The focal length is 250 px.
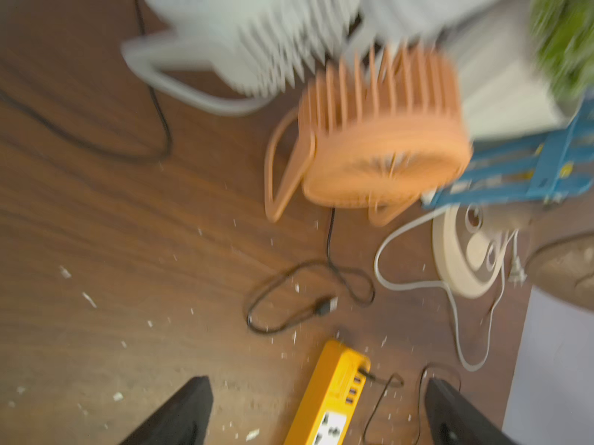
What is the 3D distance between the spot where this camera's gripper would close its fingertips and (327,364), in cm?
19.6

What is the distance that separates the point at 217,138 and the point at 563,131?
34.6 cm

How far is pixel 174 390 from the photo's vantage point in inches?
8.25

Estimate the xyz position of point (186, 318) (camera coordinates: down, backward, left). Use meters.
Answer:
(0.078, -0.218, 0.094)

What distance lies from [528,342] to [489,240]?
0.364 meters

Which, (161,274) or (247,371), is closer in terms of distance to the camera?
(161,274)

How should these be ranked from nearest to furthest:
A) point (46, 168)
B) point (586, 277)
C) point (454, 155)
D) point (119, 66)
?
point (454, 155)
point (46, 168)
point (119, 66)
point (586, 277)

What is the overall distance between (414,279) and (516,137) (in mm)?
204

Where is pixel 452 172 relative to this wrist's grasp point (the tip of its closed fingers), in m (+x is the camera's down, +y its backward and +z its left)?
(-0.088, -0.076, -0.101)

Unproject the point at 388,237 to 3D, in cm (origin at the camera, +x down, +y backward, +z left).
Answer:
(2.1, -32.8, -12.5)

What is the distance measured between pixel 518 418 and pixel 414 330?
454 millimetres

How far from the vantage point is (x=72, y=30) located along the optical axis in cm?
19.4

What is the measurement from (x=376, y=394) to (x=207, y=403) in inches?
11.88

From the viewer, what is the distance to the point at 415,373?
1.144ft

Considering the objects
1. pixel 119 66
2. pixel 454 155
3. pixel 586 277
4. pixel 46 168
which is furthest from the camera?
pixel 586 277

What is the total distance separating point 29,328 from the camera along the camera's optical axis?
0.560 ft

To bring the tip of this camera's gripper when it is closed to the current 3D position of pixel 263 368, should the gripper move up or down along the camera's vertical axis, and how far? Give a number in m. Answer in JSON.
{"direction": "down", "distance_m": 0.085}

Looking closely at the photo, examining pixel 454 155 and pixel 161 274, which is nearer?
pixel 454 155

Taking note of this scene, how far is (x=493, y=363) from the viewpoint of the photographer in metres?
0.451

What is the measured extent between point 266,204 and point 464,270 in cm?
31.0

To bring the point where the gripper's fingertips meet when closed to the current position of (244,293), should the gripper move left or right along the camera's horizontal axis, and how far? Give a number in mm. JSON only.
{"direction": "left", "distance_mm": 57}

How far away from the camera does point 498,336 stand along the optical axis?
0.460m

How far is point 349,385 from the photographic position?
260 mm

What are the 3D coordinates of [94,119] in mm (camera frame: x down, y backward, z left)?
(-69, -196, 144)

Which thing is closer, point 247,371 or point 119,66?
point 119,66

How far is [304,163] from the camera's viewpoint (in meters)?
0.187

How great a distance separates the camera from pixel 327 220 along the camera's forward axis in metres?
0.302
